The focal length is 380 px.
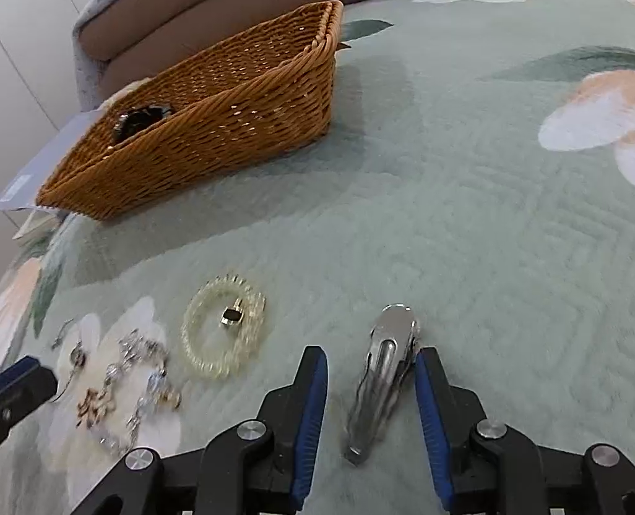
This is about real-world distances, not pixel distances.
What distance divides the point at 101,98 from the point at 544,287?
0.86 metres

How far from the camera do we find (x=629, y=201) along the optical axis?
0.12 metres

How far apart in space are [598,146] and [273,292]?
175mm

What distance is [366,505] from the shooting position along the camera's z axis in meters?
0.10

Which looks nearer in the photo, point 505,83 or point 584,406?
point 584,406

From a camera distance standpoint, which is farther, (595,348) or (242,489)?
(595,348)

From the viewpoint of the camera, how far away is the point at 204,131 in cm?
21.6

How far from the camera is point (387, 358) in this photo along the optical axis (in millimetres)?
117

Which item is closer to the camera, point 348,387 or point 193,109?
point 348,387

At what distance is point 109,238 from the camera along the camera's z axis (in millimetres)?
284

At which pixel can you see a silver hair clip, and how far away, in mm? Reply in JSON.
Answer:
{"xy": [383, 376], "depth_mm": 115}

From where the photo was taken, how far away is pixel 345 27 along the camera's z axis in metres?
0.41

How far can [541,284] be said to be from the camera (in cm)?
12.0

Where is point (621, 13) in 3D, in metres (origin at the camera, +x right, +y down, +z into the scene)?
(0.304, -0.263, 0.237)

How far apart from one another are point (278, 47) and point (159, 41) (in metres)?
0.42

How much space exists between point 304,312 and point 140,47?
27.55 inches

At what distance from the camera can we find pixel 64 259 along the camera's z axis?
307 millimetres

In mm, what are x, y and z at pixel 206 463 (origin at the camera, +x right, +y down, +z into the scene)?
(-23, 40, 65)
